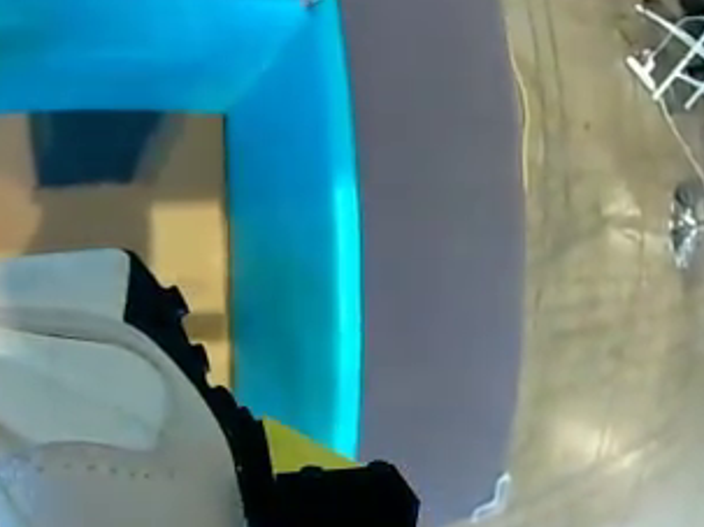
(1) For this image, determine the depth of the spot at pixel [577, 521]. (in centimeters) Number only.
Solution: 188.6
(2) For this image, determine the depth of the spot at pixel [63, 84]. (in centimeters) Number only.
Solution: 17.9
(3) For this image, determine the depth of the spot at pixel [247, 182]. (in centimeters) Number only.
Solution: 22.8
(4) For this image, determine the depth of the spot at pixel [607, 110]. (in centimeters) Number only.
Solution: 165.0
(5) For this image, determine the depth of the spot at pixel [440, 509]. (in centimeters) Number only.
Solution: 37.1
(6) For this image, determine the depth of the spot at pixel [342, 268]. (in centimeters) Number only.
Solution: 14.9
